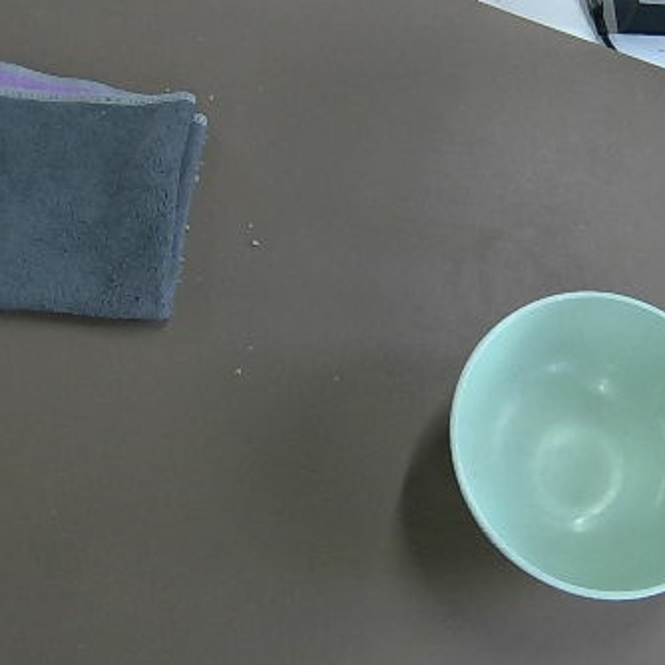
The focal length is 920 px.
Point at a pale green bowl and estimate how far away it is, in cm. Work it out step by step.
Location: (600, 437)
Endpoints: (601, 293), (601, 598)
Apparent size = 598 - 293 = 305 px
Actual size ≈ 13.2 cm
Depth = focal length * actual size / apparent size = 920 * 13.2 / 305 = 39.8 cm
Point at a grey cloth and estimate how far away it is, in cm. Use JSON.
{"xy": [56, 178], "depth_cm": 45.5}
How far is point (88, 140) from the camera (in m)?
0.462
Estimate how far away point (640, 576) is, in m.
0.389
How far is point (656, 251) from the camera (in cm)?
49.6
